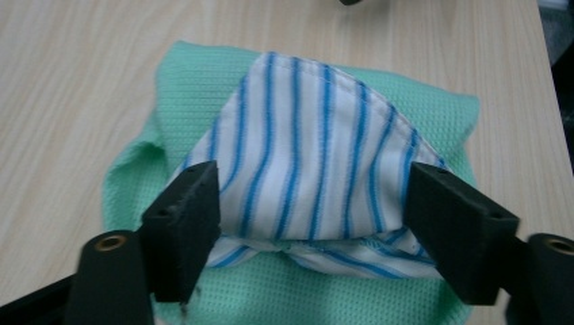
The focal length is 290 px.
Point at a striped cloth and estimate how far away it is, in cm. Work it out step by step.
Position in the image: (313, 145)
Edges: (187, 155), (407, 171)
Size in the image = sqrt((407 - 187)^2 + (171 - 155)^2) = 221 px
True size: about 7.7 cm
Depth = focal length * true size / size in the image = 290 * 7.7 / 221 = 10.1 cm
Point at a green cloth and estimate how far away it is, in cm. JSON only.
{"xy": [266, 291], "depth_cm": 13.5}
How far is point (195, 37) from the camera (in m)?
0.183
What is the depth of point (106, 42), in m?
0.178
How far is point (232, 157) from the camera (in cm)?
10.3
